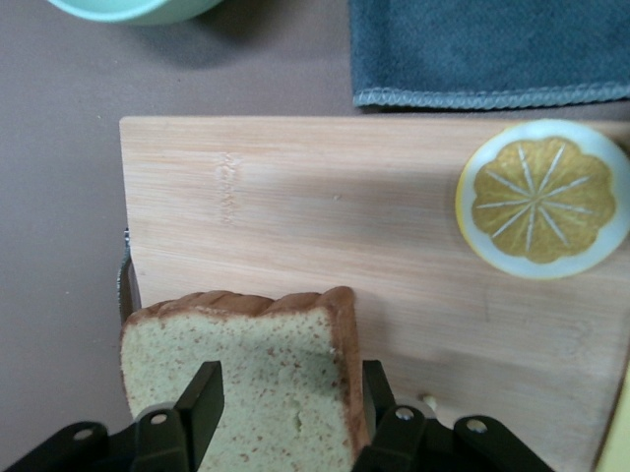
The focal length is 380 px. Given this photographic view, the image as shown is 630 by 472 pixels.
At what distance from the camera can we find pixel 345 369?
0.556 feet

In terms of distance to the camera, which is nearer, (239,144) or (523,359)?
(523,359)

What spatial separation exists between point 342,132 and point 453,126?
0.045 meters

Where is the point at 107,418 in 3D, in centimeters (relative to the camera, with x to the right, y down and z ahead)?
(-15.6, 13.5, 28.0)

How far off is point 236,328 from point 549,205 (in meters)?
0.144

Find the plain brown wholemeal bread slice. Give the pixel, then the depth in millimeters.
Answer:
(241,378), 191 millimeters

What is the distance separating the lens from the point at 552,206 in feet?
0.451

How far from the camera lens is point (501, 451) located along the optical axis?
9.4cm

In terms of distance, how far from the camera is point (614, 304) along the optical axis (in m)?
0.139

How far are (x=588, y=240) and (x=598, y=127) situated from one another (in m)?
0.039

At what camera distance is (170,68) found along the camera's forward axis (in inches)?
7.88

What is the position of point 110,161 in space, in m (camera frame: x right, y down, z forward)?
(-0.125, -0.046, 0.228)

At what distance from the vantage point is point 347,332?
0.561 ft

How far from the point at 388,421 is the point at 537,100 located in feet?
0.413

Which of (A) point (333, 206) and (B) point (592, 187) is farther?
(A) point (333, 206)

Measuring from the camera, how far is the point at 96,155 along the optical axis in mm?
231

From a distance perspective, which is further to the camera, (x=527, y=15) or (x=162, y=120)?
(x=162, y=120)

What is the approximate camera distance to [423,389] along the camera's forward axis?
0.576ft
